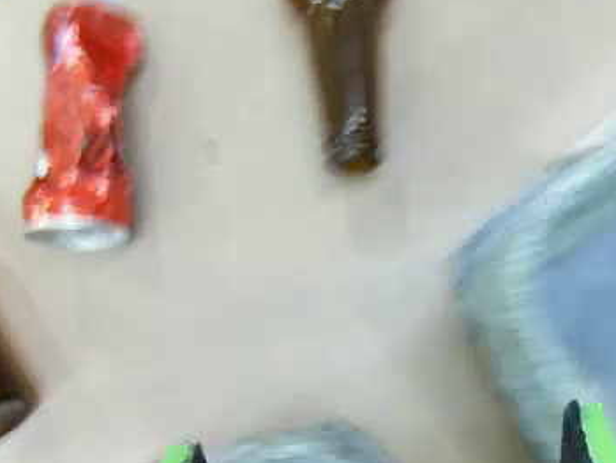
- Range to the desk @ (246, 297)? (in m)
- Estimated at 0.303m.
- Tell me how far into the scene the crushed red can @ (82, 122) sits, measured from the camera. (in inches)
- Approximately 11.4in.
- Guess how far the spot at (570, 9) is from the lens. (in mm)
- Estimated at 300mm.
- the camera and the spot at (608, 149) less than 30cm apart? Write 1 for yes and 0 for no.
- 1
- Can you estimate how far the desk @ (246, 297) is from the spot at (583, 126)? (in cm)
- approx 18.3cm
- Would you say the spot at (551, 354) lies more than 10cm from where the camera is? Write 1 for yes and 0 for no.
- 1
